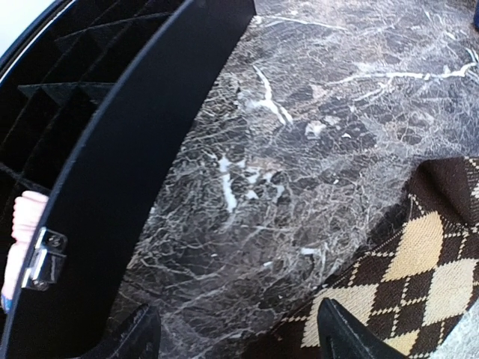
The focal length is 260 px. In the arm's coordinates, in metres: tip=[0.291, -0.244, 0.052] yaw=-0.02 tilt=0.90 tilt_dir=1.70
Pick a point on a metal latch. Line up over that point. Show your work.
Metal latch: pixel (42, 273)
Where the gripper would land: (253, 309)
Offset right in the picture ≈ -0.081 m
Offset up in the picture ≈ 0.008 m
Picture right, in the arm's axes = (cos(yaw), sin(yaw)) = (cos(-0.02), sin(-0.02)) = (1.000, -0.020)
Picture up, in the arm's axes = (-sin(yaw), cos(yaw)) = (0.020, 1.000)
Move = offset right × picture right + offset up × picture up = -0.081 × (1.000, -0.020) + 0.008 × (0.020, 1.000) = (-0.081, 0.010) m
Target = tip + move = (0.291, -0.244) + (-0.081, 0.010) = (0.210, -0.234) m
Distance to move = √((-0.081)² + 0.010²) = 0.082 m
Lined up before moving (within 0.02 m)? 0.082 ≥ 0.02, so no
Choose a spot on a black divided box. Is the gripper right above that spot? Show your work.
Black divided box: pixel (107, 123)
Where the gripper would land: (253, 309)
Offset right in the picture ≈ -0.060 m
Offset up in the picture ≈ 0.084 m
Picture right, in the arm's axes = (cos(yaw), sin(yaw)) = (cos(-0.02), sin(-0.02)) = (1.000, -0.020)
Picture up, in the arm's axes = (-sin(yaw), cos(yaw)) = (0.020, 1.000)
Move = offset right × picture right + offset up × picture up = -0.060 × (1.000, -0.020) + 0.084 × (0.020, 1.000) = (-0.058, 0.085) m
Target = tip + move = (0.291, -0.244) + (-0.058, 0.085) = (0.233, -0.159) m
Distance to move = √((-0.058)² + 0.085²) = 0.103 m
Lined up (within 0.02 m)? 0.103 ≥ 0.02, so no
